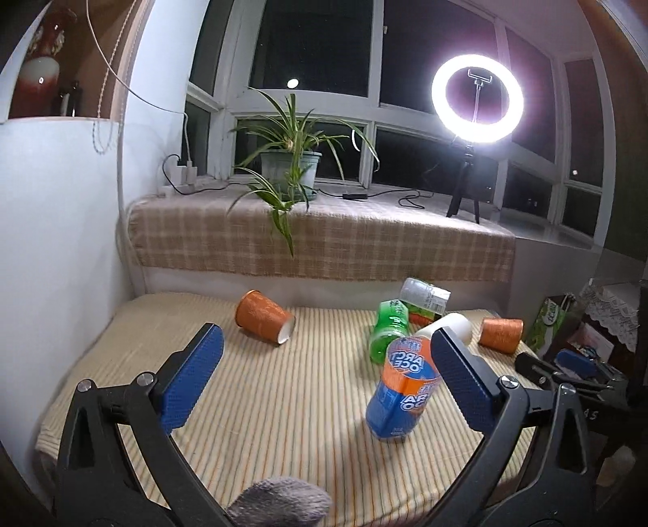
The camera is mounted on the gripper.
(1) Estimate, in the real 3D scene, the distance from the striped table seen at (284, 405) to point (186, 256).
Solution: 13.9 in
(2) Of the striped table seen at (284, 405) and point (348, 82), which one is farther from the camera?
Solution: Point (348, 82)
(3) Report the depth value at point (336, 82).
Solution: 40.2 in
(4) Which sits in front relative to the camera, point (186, 256) or point (327, 118)?
Solution: Point (186, 256)
(5) how far between point (364, 267) and point (148, 225)
Solution: 18.4 in
(6) Not the pixel distance, the real one: how far is point (348, 82) from point (401, 248)?
Solution: 39.6 in
(7) How far is point (401, 248) from me, looking through this camera?
Solution: 19.7 in
(8) Measure point (327, 118) to point (336, 82), straight line.
Solution: 8.8 in
